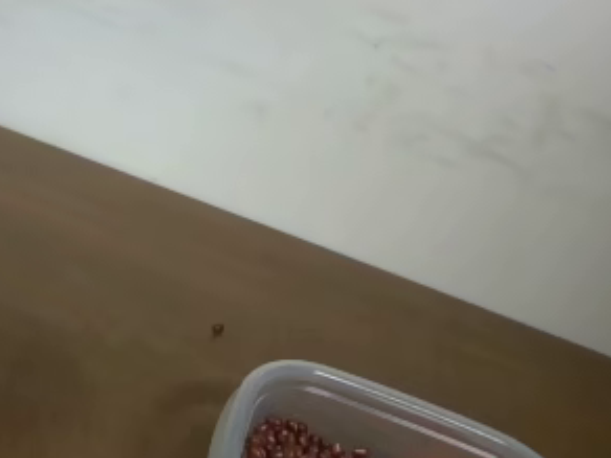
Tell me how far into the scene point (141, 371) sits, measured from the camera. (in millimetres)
Roughly 383 millimetres from the viewpoint.

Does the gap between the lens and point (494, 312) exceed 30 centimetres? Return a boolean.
true

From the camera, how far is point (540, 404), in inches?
Approximately 20.4 inches.

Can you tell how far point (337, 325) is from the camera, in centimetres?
Roughly 51.6 centimetres from the viewpoint.

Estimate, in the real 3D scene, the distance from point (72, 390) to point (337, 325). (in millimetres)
approx 224 millimetres

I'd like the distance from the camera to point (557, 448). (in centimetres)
Depth: 47.3 centimetres.

